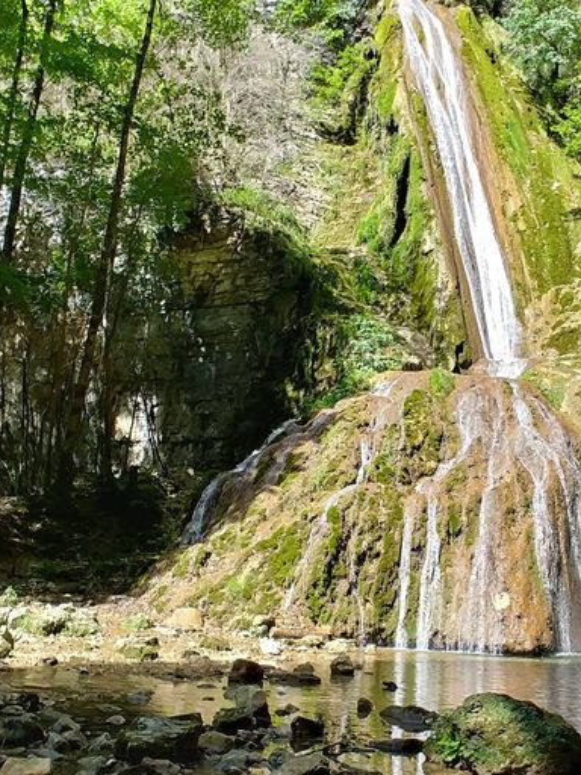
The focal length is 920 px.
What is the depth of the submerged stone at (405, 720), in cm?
547.3
